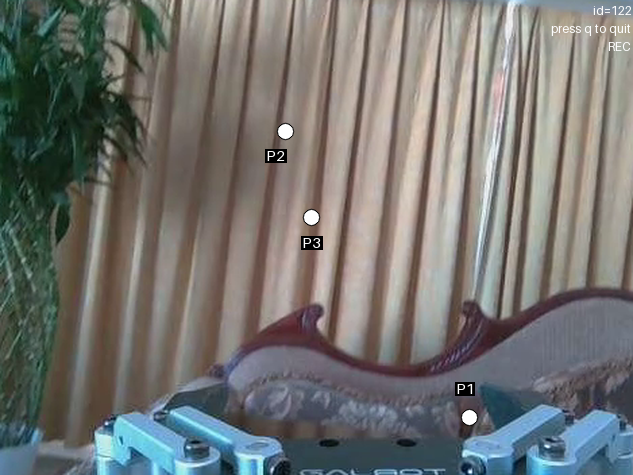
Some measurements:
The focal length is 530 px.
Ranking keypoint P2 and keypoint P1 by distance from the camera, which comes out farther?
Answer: keypoint P2
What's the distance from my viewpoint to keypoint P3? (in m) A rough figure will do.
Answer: 2.5m
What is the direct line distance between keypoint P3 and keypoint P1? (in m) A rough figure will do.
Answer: 1.2m
